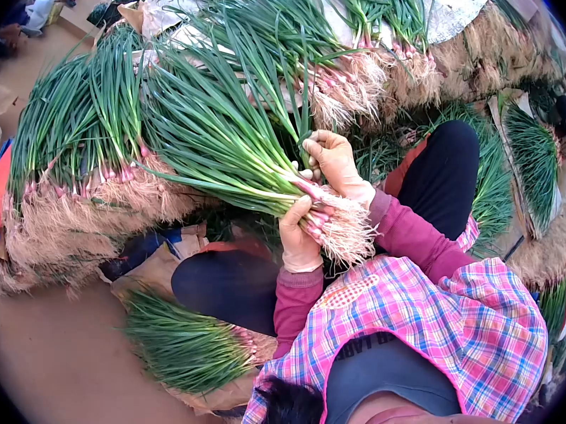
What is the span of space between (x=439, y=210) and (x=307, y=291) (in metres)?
0.34

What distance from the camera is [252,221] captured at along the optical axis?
74.3cm

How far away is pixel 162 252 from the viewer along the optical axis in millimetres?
645

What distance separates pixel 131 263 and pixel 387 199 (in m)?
0.86

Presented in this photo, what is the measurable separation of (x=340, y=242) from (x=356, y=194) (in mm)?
86

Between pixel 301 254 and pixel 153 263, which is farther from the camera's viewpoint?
pixel 153 263

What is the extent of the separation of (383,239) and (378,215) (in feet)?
0.17

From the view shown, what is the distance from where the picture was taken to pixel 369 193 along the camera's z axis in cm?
33.7

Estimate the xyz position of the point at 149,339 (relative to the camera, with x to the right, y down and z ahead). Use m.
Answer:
(-0.486, 0.473, 0.586)

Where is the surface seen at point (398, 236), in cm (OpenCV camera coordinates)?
(19.8, 4.2, 33.3)

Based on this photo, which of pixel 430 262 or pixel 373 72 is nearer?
pixel 430 262

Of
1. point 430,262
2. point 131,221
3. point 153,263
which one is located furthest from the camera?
point 153,263

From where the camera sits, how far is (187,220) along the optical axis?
0.69 m

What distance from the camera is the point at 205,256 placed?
44.8cm

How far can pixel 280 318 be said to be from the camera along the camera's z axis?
38.3 cm

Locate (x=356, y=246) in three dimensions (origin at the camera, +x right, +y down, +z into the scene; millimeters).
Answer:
(111, 52, 313)

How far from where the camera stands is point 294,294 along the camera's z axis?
1.181 feet

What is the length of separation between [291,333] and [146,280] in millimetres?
594

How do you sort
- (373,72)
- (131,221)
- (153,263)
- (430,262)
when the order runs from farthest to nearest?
(153,263) → (131,221) → (373,72) → (430,262)

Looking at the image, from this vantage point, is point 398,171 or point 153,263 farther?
point 153,263

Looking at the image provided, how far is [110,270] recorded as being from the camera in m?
0.67

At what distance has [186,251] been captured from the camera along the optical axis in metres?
0.65

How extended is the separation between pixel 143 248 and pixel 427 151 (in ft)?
2.98
